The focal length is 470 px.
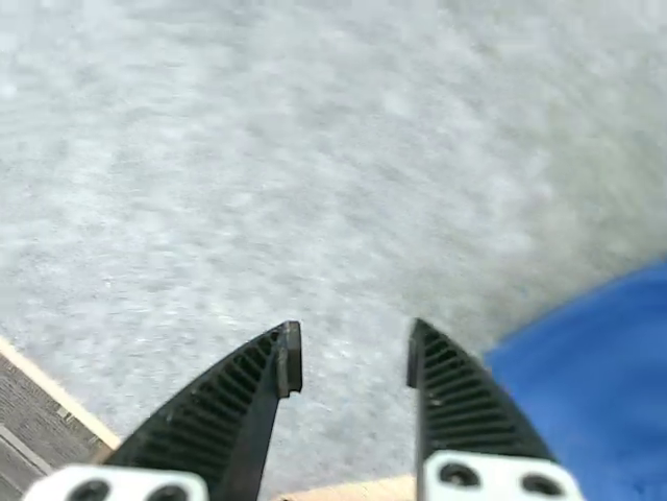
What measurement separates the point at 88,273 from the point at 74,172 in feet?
0.136

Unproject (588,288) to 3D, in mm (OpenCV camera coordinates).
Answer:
(106, 17, 189)

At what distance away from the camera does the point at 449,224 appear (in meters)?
0.186

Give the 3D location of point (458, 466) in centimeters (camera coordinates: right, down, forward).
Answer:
(2.1, 3.4, 7.3)

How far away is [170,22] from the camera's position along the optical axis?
17.3 centimetres

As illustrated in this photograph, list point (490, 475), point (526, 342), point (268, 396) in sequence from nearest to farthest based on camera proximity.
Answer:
point (490, 475) → point (268, 396) → point (526, 342)

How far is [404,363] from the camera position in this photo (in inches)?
7.89

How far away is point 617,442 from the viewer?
7.98 inches

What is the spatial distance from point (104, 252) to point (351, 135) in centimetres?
11.1

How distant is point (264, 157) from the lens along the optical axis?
183 millimetres

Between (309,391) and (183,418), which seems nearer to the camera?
(183,418)

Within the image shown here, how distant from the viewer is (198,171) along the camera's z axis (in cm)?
18.5

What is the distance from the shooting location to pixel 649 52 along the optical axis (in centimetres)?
16.8

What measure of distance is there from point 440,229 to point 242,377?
0.111 m

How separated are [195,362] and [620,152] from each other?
0.617 feet

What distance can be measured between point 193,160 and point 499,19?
4.84 inches

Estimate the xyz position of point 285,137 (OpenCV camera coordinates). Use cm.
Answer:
(-1.4, -4.1, 18.1)

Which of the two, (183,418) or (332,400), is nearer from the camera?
(183,418)

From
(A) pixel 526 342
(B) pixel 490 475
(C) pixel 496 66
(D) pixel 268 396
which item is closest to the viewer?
(B) pixel 490 475

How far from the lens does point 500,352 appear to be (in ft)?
0.647

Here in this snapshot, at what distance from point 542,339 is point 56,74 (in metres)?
0.217

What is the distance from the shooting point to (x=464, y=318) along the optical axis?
195 mm

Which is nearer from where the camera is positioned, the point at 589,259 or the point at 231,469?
the point at 231,469
